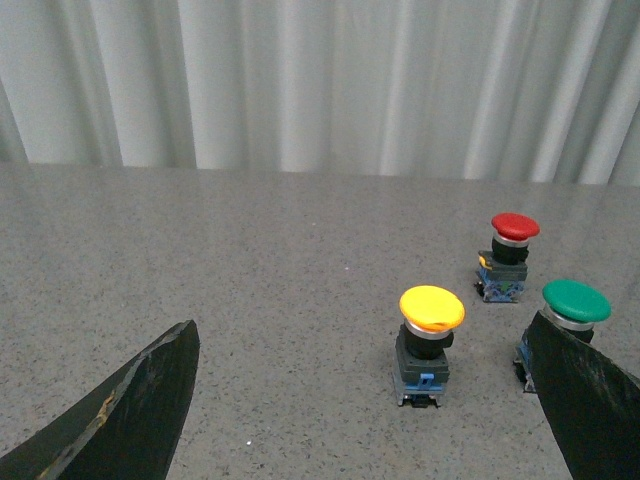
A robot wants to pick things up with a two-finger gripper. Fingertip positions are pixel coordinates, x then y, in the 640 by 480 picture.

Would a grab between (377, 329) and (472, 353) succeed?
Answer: Yes

